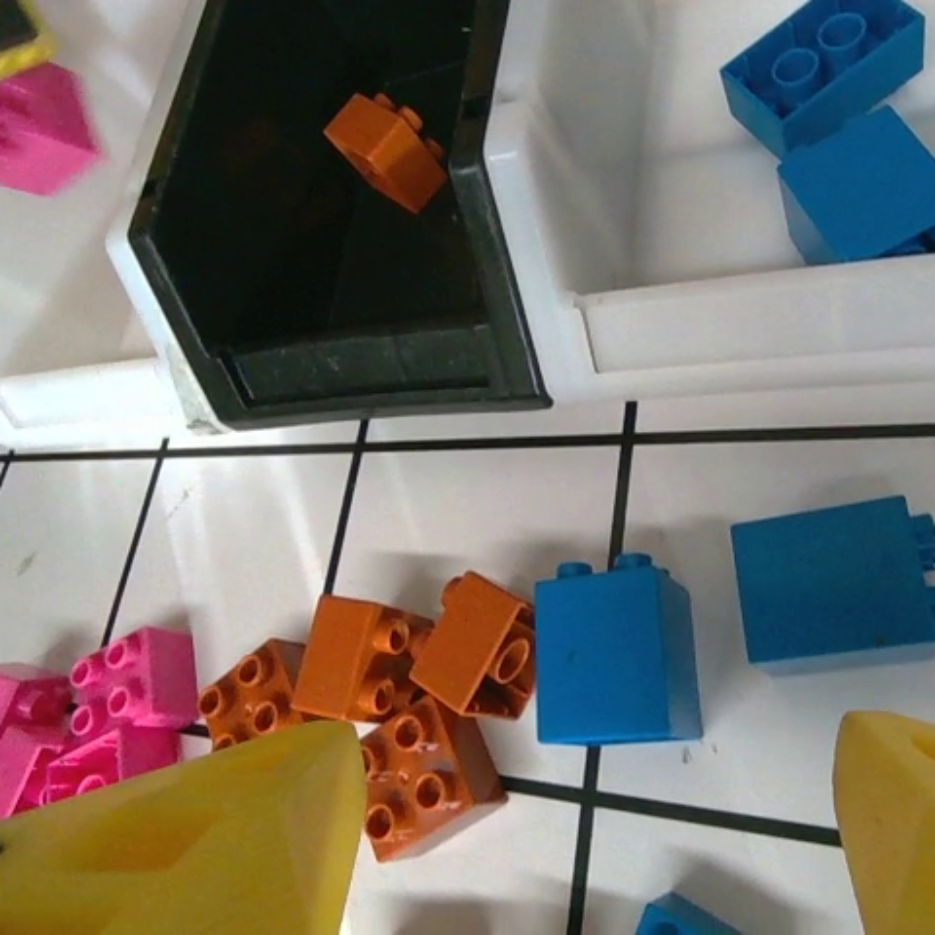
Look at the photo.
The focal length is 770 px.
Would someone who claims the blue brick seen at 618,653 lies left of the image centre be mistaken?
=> yes
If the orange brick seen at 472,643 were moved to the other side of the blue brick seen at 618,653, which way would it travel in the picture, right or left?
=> right
